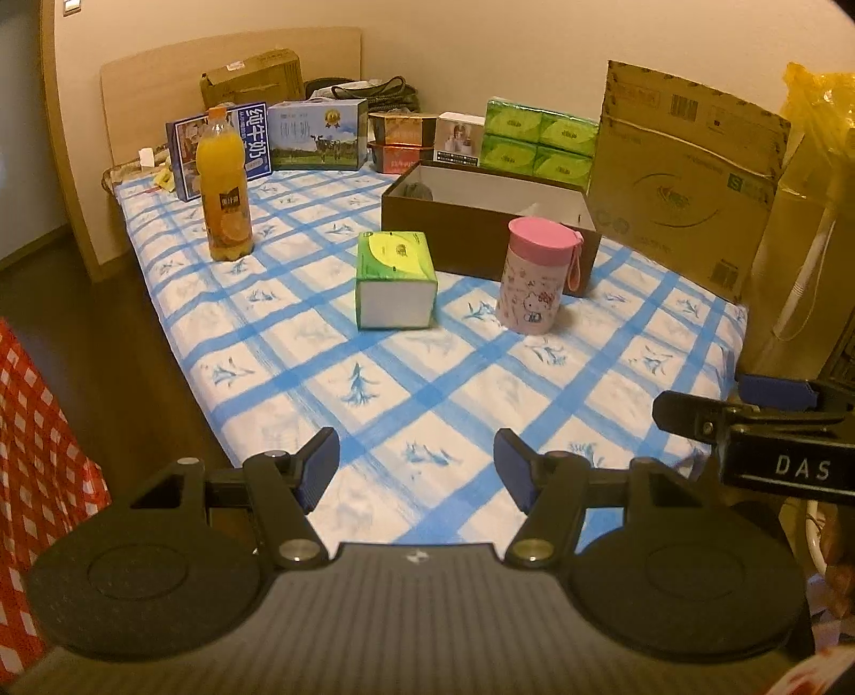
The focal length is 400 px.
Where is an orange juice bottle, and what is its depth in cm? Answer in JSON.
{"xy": [218, 153], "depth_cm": 54.3}
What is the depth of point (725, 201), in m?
0.557
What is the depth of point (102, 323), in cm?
129.9
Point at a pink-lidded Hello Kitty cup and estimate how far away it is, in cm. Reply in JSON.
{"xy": [544, 249], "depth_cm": 45.1}
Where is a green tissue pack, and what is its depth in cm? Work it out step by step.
Pixel: (396, 278)
Edge pixels: (356, 280), (436, 280)
Size in pixels = 436 − 356 = 80 px
Real size ≈ 9.7 cm
Depth = focal length × real size ÷ size in pixels = 400 × 9.7 ÷ 80 = 48.5 cm
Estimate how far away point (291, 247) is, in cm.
68.8
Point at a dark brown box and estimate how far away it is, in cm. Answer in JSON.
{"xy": [470, 210], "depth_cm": 56.1}
